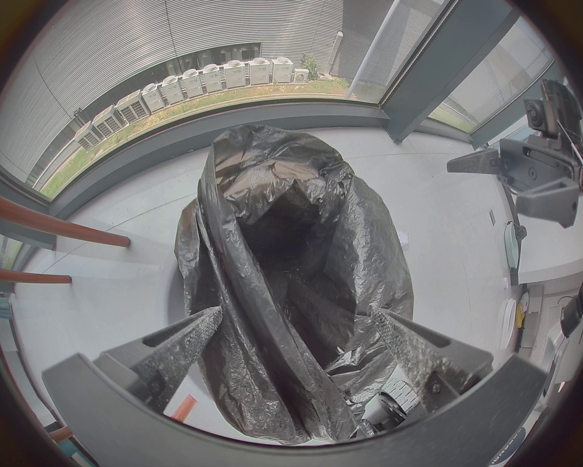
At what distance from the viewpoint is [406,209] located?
0.448m

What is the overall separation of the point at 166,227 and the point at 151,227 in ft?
0.148

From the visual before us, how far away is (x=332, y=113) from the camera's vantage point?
0.427m

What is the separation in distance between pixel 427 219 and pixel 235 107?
0.739 metres

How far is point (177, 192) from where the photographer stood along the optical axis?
34.4 cm

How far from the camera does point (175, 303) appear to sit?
290mm

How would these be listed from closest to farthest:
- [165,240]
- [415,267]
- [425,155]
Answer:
[165,240] < [415,267] < [425,155]

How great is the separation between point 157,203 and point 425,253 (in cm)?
81.7

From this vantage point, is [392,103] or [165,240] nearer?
[165,240]

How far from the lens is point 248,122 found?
37.3cm

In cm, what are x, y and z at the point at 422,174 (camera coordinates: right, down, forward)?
(55.1, -24.7, 51.3)

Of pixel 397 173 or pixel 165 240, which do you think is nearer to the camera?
pixel 165 240

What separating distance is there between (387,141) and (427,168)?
23.4 centimetres

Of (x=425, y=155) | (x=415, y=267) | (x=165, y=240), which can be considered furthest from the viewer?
(x=425, y=155)

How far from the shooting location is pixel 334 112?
0.429 metres

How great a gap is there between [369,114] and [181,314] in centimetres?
84.8

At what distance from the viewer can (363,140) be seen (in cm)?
48.7

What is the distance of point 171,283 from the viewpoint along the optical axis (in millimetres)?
298

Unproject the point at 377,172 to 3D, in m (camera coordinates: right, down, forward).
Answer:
(0.288, -0.202, 0.460)

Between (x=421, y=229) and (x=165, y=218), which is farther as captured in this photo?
(x=421, y=229)

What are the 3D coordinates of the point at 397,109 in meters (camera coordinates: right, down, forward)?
(0.409, -0.478, 0.433)

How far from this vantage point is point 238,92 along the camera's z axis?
34.0cm

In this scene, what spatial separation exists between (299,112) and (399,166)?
1.330 feet
